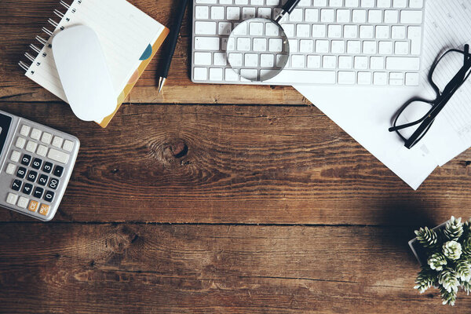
spatial distance the magnifying glass lens @ (257, 49) to the keyboard key @ (403, 63) (meters) = 0.18
the notebook cover @ (137, 74) distance from lens (meters) = 0.62
dist the space bar key @ (304, 77) to the notebook cover @ (137, 74) (meters) = 0.21
sensor-to-magnifying glass lens @ (257, 49) distance (meters) = 0.60
point-to-point distance the spot at (425, 81)–the spot at (196, 39) (meters) = 0.29
the keyboard key @ (403, 63) depth estimate (meters) = 0.61
